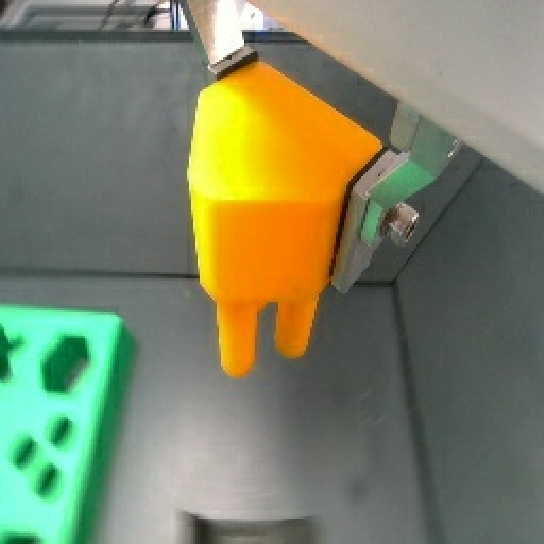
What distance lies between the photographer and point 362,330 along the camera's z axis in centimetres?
40.3

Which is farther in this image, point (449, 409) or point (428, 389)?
point (428, 389)

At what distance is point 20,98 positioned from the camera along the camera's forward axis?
385 mm

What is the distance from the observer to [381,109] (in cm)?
37.8

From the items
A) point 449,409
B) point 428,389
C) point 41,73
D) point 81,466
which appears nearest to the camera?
point 81,466

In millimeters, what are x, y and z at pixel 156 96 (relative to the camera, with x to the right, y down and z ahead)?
(-126, -154, 382)

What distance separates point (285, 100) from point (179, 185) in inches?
11.62

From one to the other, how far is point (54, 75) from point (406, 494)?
0.513m

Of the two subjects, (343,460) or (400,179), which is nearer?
(400,179)

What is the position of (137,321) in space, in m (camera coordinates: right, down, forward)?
(-0.158, 0.044, 0.409)

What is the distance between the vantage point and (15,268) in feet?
1.426

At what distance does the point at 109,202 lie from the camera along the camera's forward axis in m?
0.410

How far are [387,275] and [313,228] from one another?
340 mm

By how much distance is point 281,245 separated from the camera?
0.117 meters

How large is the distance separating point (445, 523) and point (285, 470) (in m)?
0.151

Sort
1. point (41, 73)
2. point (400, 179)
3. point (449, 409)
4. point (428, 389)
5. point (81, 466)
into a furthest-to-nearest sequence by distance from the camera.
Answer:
point (41, 73)
point (428, 389)
point (449, 409)
point (81, 466)
point (400, 179)

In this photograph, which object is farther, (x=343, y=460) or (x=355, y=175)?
(x=343, y=460)

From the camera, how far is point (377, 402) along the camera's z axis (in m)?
0.367

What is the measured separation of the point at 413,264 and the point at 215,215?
1.184 feet

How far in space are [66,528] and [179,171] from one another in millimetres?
288

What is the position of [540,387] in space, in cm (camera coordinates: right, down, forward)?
(23.0, 7.1, 27.5)

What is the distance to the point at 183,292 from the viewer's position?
0.426 metres

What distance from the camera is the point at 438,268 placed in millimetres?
380
